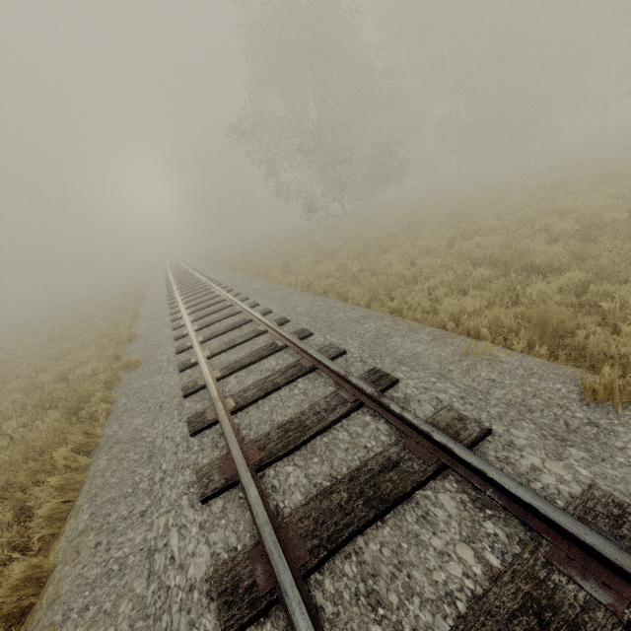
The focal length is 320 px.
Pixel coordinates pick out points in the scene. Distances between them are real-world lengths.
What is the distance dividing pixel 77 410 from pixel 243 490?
6.06 metres

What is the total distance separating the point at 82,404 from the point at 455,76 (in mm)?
33746

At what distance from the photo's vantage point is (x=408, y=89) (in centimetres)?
3142

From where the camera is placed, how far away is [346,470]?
9.55 ft

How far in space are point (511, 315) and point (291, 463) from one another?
433 cm

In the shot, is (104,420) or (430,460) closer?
(430,460)

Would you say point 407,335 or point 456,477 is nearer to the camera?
point 456,477

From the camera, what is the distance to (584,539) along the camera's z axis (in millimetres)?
1725

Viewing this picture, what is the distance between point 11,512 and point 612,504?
6.41m

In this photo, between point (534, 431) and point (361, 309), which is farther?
point (361, 309)

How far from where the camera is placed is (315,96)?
26.6 metres

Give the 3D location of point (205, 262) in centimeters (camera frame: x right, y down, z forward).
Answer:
(-949, -456, 2725)

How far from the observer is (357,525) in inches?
92.7

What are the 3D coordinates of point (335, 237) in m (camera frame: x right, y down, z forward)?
(1.25, -4.83, 19.44)

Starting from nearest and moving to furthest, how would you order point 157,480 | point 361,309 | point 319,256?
point 157,480 < point 361,309 < point 319,256

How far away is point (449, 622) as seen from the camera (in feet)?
5.76

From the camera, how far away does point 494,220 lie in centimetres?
1078

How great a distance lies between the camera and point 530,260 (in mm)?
7031

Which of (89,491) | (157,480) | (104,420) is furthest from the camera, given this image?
(104,420)
